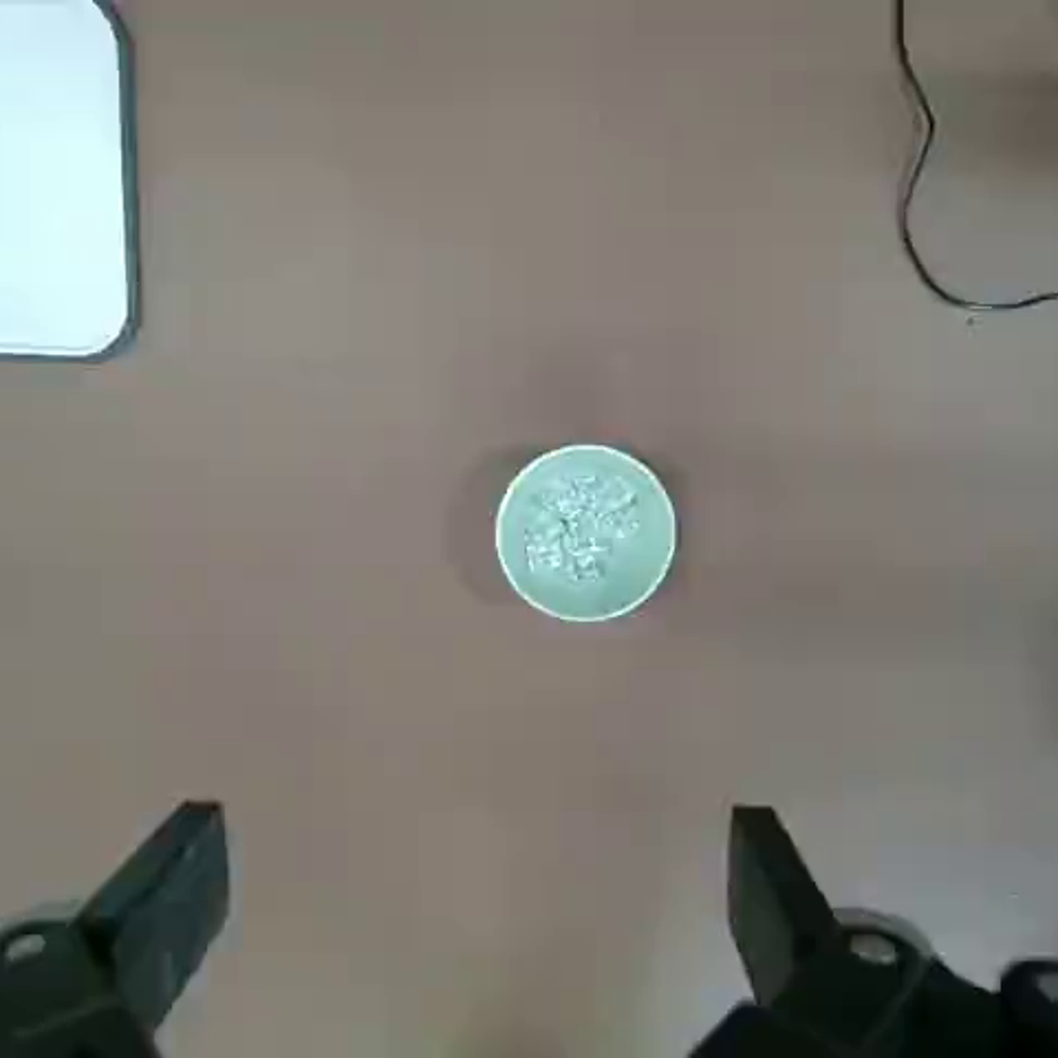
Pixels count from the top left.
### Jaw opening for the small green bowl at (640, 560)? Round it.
It's about 12 cm across.

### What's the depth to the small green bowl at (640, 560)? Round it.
It's 61 cm away.

